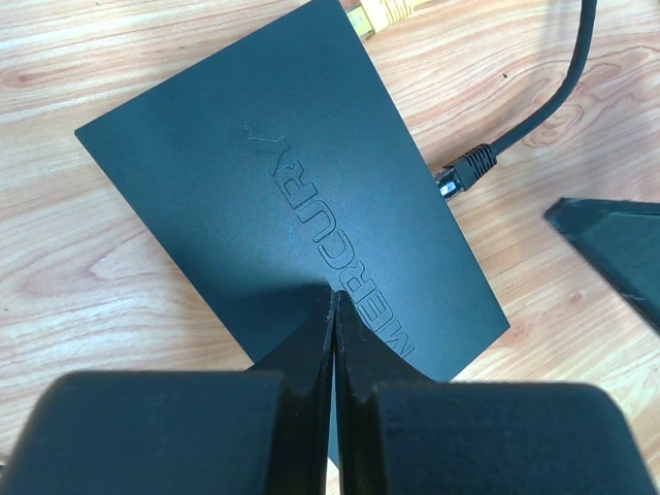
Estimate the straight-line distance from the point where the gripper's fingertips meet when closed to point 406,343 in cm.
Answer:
3.8

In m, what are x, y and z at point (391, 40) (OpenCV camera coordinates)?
(0.024, -0.093, 0.176)

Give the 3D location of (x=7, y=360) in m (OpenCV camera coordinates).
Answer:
(-0.115, 0.038, 0.138)

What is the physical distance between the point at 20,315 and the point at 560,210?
0.197 meters

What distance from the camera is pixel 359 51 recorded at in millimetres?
145

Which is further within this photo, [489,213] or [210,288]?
[489,213]

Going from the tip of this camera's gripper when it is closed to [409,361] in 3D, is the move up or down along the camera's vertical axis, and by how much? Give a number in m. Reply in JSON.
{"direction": "down", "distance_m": 0.025}

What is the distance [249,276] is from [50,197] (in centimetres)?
7.4

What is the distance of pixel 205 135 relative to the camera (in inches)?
5.09

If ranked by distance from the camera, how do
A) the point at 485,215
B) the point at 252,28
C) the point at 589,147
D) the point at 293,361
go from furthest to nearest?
the point at 589,147
the point at 485,215
the point at 252,28
the point at 293,361

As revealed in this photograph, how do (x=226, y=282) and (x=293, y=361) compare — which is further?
(x=226, y=282)

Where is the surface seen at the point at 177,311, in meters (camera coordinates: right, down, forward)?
(-0.062, 0.024, 0.156)

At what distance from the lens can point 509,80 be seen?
0.201 metres

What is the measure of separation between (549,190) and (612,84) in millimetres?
74

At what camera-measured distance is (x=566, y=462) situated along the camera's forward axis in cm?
2.9

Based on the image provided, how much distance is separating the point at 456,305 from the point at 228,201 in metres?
0.103

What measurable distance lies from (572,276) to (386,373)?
197 millimetres

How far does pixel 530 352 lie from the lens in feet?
0.736

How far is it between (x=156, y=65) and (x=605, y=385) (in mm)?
299

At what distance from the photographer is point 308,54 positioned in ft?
0.455

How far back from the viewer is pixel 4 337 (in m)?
0.137

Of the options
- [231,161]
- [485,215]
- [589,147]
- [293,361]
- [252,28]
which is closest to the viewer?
[293,361]

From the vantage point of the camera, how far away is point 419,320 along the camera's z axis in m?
0.166

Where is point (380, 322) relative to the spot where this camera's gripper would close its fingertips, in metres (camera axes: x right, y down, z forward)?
(0.018, 0.008, 0.011)

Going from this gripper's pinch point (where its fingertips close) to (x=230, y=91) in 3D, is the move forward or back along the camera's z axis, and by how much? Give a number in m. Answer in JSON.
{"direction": "back", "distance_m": 0.018}

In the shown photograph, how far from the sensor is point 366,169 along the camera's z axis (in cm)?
15.1

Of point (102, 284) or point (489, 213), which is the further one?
point (489, 213)
